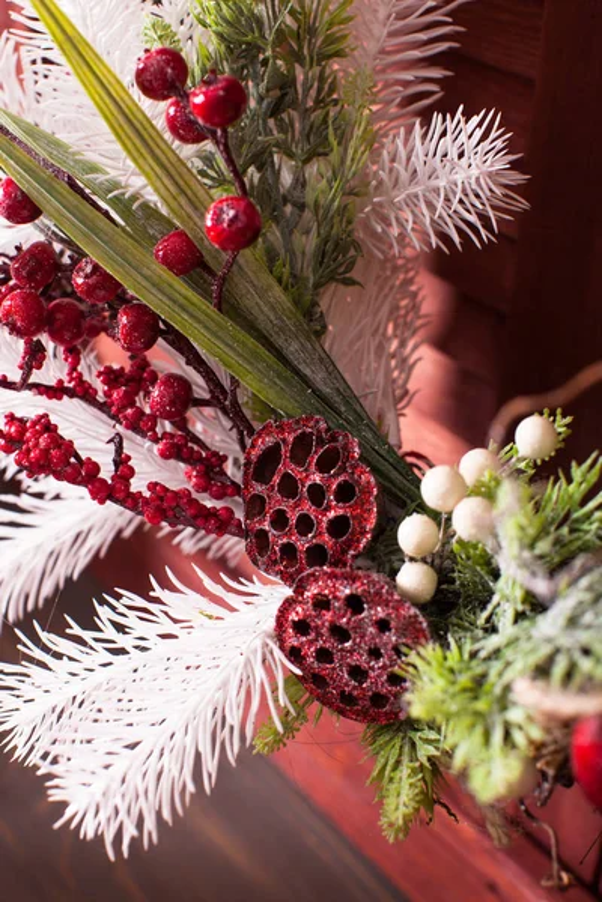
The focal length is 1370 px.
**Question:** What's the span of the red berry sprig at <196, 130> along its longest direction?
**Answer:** About 79 mm

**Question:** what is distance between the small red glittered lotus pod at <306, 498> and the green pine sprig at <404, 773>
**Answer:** About 96 mm

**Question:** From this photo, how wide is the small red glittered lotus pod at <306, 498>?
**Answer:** About 44 mm

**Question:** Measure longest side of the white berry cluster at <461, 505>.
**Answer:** About 70 mm

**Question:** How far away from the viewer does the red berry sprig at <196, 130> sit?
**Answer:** About 433 mm

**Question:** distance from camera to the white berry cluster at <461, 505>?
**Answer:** About 418 mm

